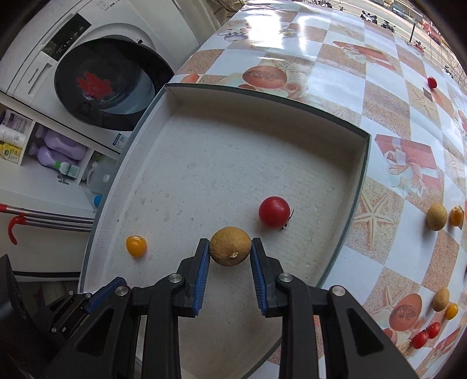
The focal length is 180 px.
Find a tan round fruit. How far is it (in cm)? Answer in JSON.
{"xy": [230, 246], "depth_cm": 10.4}
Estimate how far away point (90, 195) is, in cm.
68.5
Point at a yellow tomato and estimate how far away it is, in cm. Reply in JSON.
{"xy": [136, 245], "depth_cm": 15.2}
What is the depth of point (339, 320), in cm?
4.6
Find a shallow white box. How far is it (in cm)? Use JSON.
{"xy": [360, 163], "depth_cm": 10.1}
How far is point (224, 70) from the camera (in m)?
0.19
